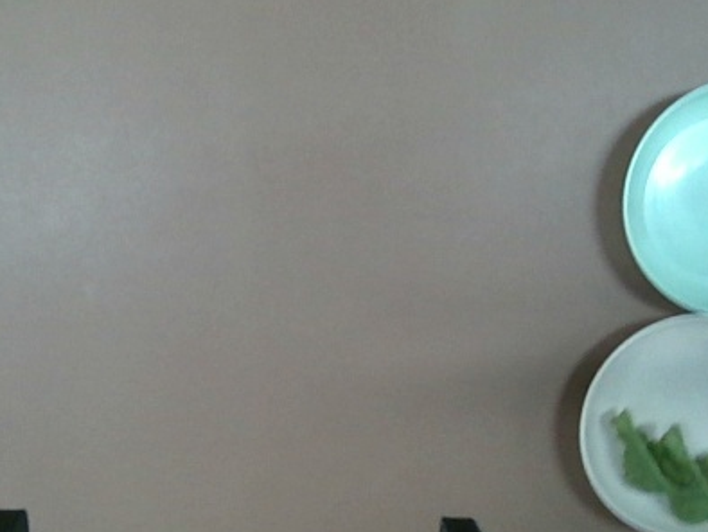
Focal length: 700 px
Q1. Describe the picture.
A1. A plain grey-brown surface has a mint-green dish and a white dish at its right edge, the white one holding something green and leafy-looking, with two small dark tips at the bottom edge.

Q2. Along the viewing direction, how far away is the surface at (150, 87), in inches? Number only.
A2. 22.9

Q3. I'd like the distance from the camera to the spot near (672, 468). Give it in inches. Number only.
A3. 24.3

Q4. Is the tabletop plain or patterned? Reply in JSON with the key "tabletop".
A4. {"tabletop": "plain"}

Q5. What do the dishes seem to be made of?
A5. They seem to be made of smooth plastic or ceramic.

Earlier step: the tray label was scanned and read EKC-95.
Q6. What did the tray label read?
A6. EKC-95

